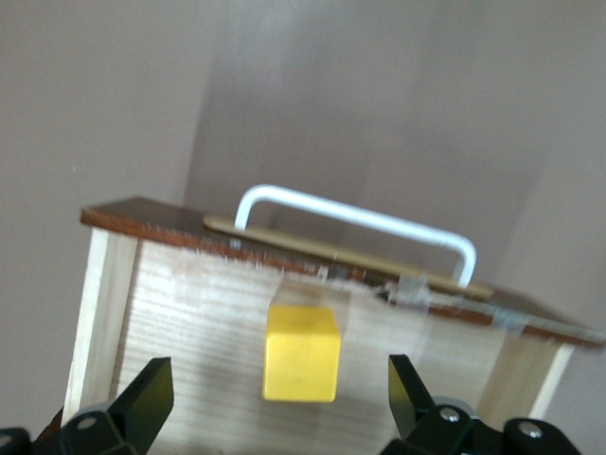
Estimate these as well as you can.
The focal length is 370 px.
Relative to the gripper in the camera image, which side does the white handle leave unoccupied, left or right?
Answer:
left
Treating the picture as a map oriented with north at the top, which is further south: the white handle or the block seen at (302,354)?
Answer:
the block
